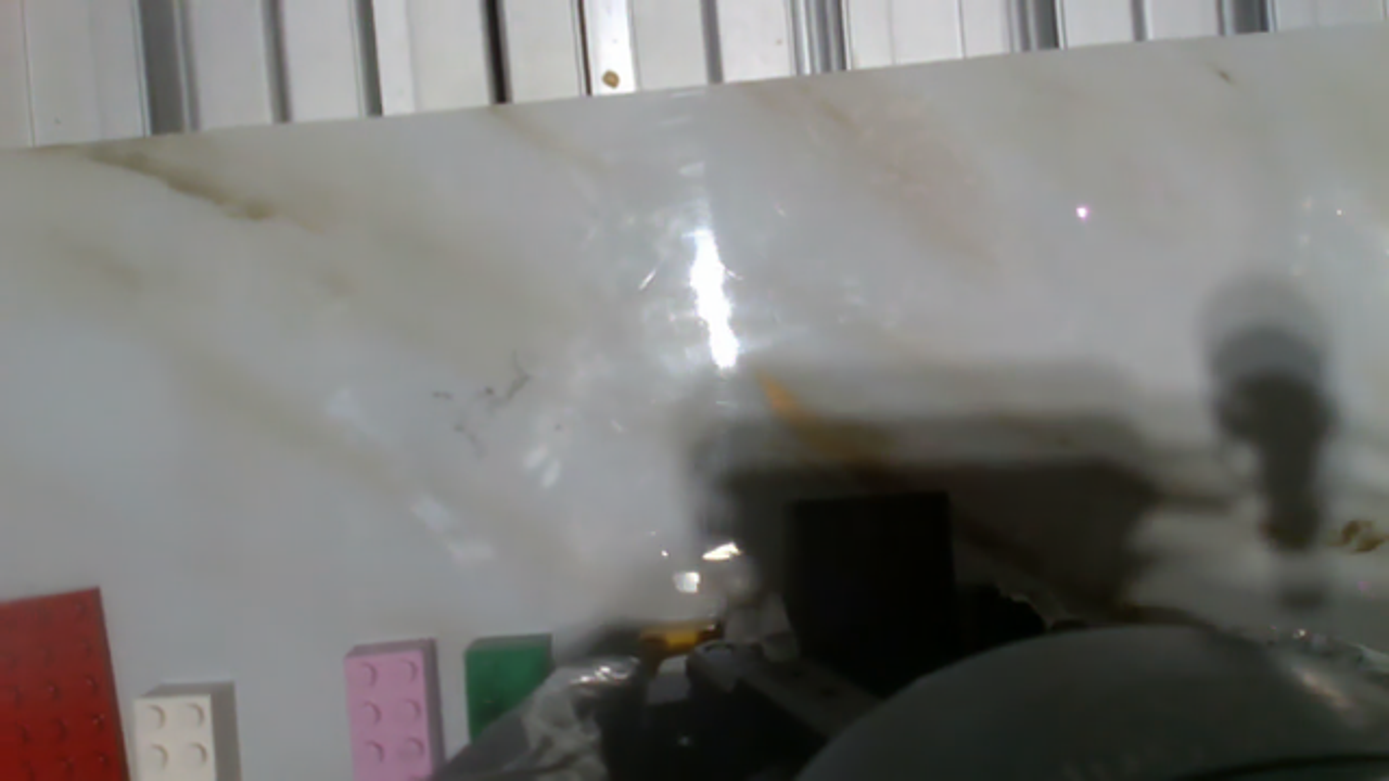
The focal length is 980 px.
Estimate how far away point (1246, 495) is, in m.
0.21
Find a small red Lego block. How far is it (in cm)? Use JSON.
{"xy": [59, 712], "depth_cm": 20.3}
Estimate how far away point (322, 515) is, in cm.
20.6
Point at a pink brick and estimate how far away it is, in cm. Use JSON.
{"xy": [393, 669], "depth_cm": 19.6}
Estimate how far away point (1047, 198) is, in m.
0.21
